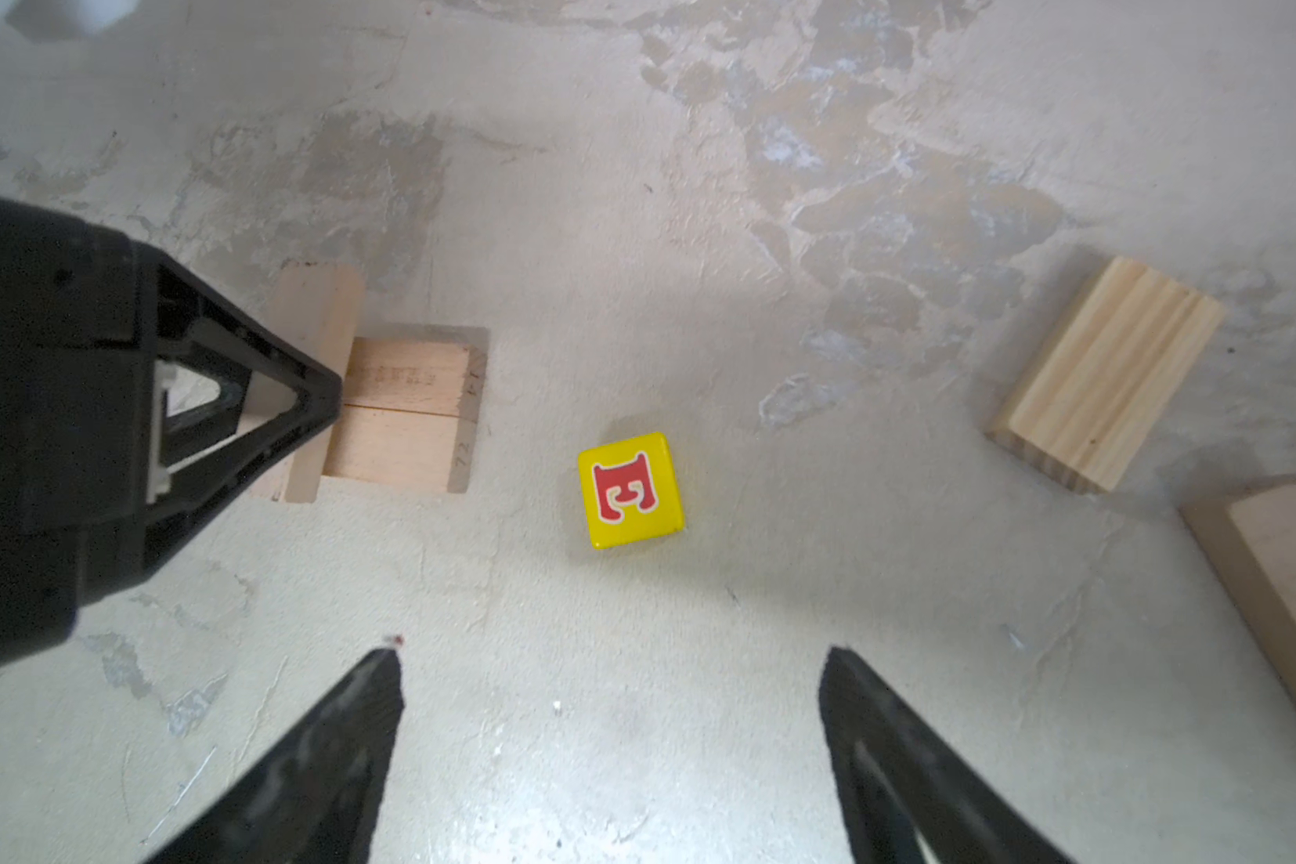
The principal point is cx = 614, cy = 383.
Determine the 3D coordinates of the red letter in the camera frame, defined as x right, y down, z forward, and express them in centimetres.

(0.6, 3.0, 16.2)

